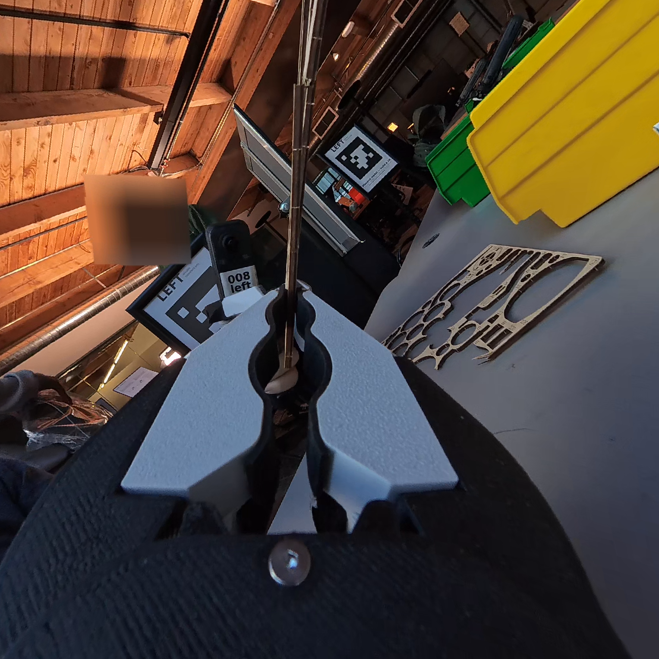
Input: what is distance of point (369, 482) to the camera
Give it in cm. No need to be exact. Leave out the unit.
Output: 7
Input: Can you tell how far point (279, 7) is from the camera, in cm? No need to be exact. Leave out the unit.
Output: 405
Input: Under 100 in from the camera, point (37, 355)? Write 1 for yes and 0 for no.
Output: 0
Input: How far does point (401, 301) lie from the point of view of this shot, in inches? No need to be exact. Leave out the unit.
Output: 19
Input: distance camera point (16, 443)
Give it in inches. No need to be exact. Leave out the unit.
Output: 23
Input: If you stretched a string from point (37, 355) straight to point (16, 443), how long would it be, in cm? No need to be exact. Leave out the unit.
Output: 513
